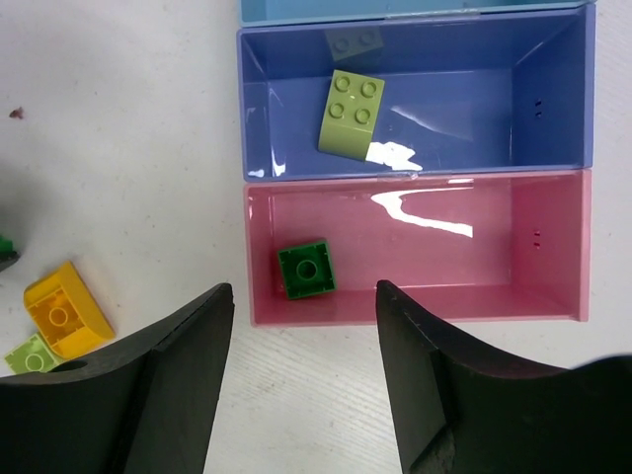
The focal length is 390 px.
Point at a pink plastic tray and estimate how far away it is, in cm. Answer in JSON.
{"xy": [484, 247], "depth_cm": 25.8}
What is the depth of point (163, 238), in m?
0.273
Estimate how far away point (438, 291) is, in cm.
25.0
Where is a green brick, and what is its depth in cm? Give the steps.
Pixel: (306, 264)
Opposite edges: (282, 275), (331, 265)
Apparent span = √((331 − 282)² + (275 − 265)²) = 50 px
Actual span ≈ 3.1 cm
Distance = focal length × actual span / apparent span = 390 × 3.1 / 50 = 24.2 cm
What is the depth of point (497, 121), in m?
0.250
